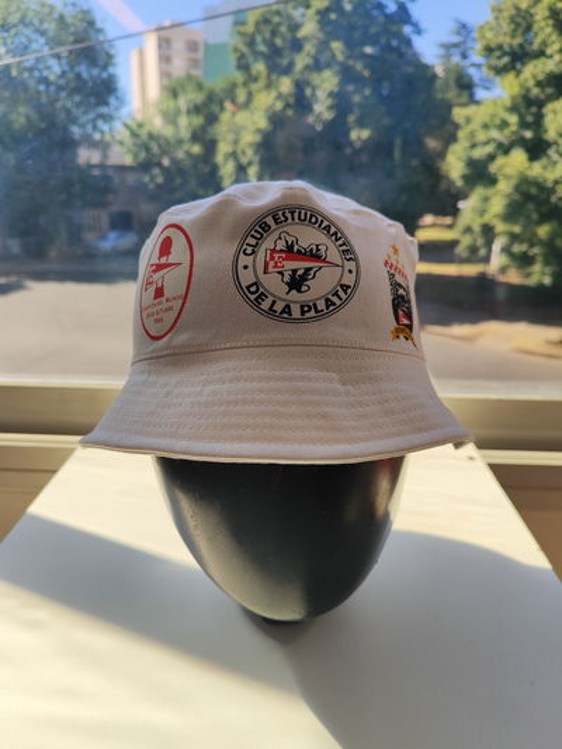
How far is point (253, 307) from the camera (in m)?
0.260
